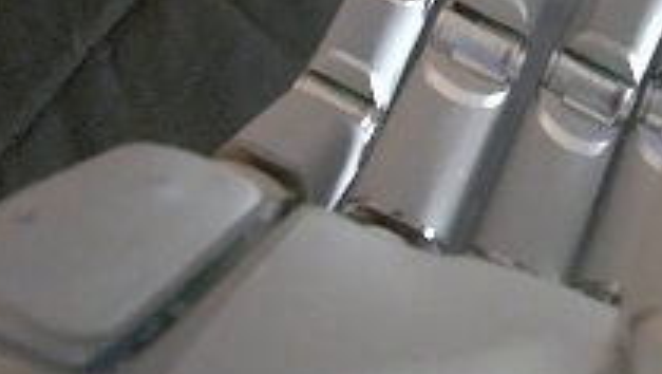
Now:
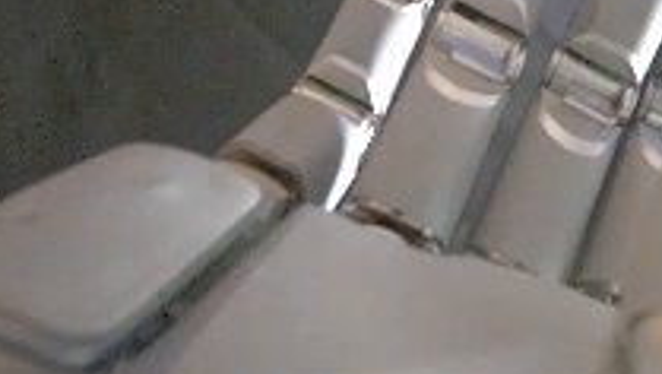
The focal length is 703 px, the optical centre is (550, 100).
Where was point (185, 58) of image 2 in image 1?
hidden
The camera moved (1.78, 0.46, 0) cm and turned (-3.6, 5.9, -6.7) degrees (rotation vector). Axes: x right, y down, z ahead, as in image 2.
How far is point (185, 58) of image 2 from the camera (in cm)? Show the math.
Same point in image 1: hidden, so can't triangulate
Depth by eye ≈ 64.6 cm
